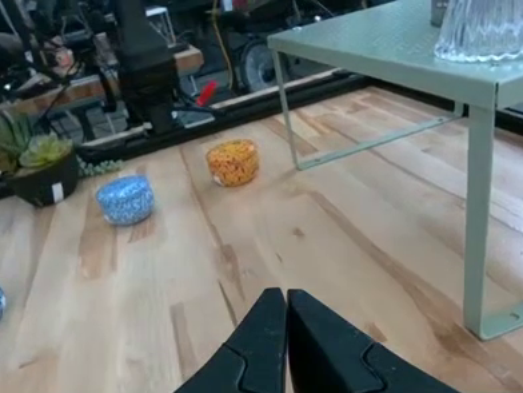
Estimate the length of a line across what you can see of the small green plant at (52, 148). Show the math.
True span ≈ 6.9 cm
Opposite edges: (20, 156), (72, 144)
Span in pixels = sqrt((72 - 20)^2 + (156 - 144)^2) = 53 px
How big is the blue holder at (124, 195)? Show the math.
True span ≈ 5.7 cm
Opposite edges: (104, 212), (151, 189)
Span in pixels = sqrt((151 - 104)^2 + (212 - 189)^2) = 52 px
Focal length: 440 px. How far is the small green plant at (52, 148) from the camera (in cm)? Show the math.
Depth = focal length * true span / span in pixels = 440 * 6.9 / 53 = 57.3 cm
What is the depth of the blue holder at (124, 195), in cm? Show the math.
Depth = focal length * true span / span in pixels = 440 * 5.7 / 52 = 48.2 cm
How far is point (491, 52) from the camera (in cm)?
20.7
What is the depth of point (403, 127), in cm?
56.2
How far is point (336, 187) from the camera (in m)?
0.46
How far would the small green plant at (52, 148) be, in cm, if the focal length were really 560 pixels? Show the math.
Depth = focal length * true span / span in pixels = 560 * 6.9 / 53 = 72.9 cm
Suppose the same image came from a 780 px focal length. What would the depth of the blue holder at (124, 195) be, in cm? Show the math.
Depth = focal length * true span / span in pixels = 780 * 5.7 / 52 = 85.5 cm
